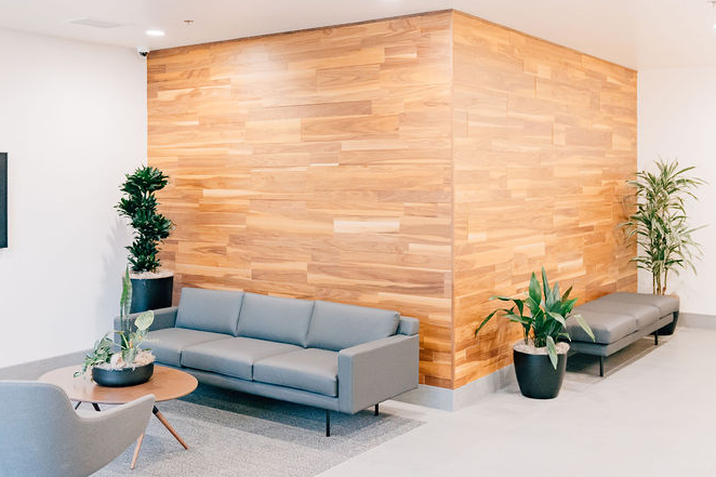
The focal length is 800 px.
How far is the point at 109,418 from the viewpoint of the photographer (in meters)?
3.57

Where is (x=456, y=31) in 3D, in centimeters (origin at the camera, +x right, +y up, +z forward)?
(70, 146, 567)

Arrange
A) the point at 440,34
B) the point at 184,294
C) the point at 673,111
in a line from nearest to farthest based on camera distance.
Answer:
the point at 440,34 < the point at 184,294 < the point at 673,111

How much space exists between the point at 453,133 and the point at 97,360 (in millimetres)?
2805

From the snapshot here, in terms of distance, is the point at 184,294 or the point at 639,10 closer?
the point at 639,10

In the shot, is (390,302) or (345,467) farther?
(390,302)

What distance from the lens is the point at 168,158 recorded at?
757 cm

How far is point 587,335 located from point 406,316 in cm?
166

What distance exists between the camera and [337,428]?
5318mm

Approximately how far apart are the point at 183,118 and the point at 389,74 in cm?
236

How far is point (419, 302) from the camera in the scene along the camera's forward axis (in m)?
5.85

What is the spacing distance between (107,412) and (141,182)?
374 centimetres

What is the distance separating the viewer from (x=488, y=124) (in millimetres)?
6081

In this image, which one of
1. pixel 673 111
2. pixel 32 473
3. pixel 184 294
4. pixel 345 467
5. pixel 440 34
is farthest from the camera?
pixel 673 111

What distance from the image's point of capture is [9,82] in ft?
22.0

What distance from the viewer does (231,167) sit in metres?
7.02

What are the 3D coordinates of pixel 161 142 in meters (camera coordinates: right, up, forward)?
(-1.84, 0.90, 7.63)

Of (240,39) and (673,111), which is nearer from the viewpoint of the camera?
(240,39)

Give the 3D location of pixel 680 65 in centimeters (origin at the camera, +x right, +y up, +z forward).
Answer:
(348, 187, 851)

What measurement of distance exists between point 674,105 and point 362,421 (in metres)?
5.47

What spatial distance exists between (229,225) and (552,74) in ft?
10.3

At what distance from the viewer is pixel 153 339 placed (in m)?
6.32

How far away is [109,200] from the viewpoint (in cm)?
748
